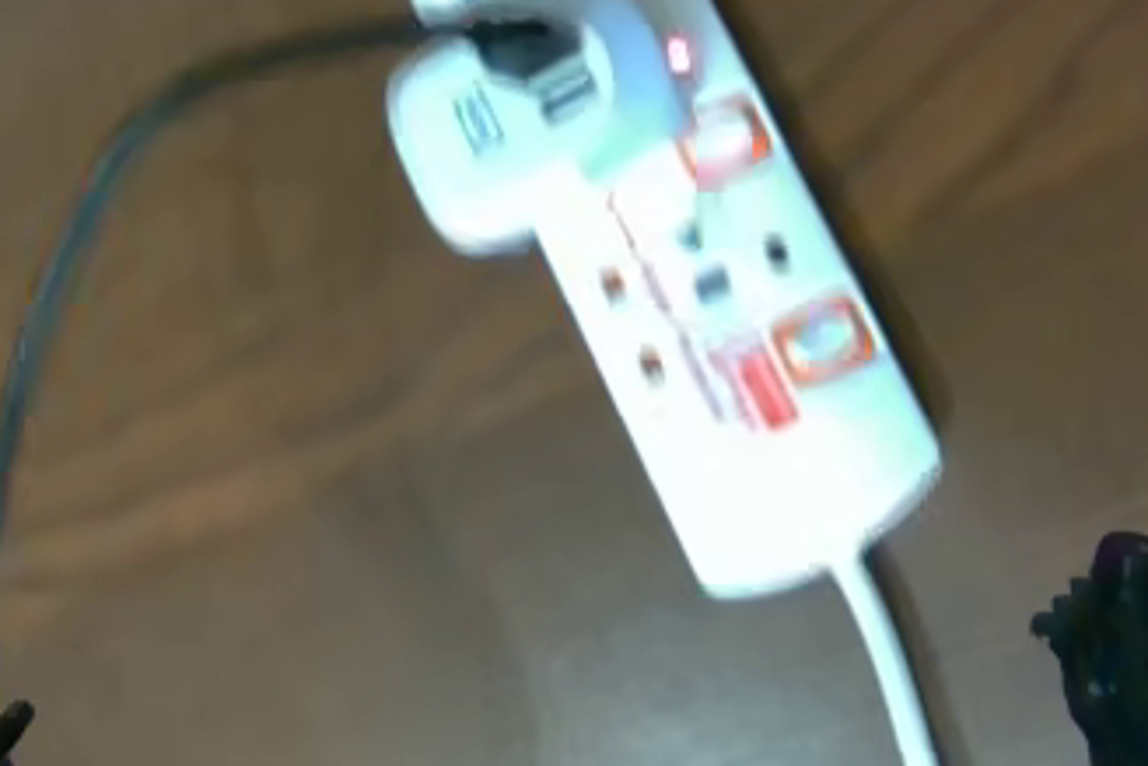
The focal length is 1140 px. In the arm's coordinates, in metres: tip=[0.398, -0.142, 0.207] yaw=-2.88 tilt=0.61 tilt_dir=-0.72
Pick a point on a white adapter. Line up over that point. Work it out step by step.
White adapter: at (593, 152)
Spot straight below the gripper: (752, 451)
Gap right in the picture ≈ -0.031 m
Gap up in the picture ≈ 0.069 m
Picture right, in the arm's axes = (cos(yaw), sin(yaw)) = (cos(-2.88), sin(-2.88)) = (-0.966, -0.259)
Picture up, in the arm's axes = (-sin(yaw), cos(yaw)) = (0.259, -0.966)
Move = gap right · picture right + gap up · picture up = -0.031 · (-0.966, -0.259) + 0.069 · (0.259, -0.966) = (0.048, -0.059) m
Goal = tip + move = (0.398, -0.142) + (0.048, -0.059) = (0.446, -0.201) m
Length of the move = √(0.048² + (-0.059)²) = 0.076 m
Already lined up (within 0.02 m)? 0.076 ≥ 0.02, so no
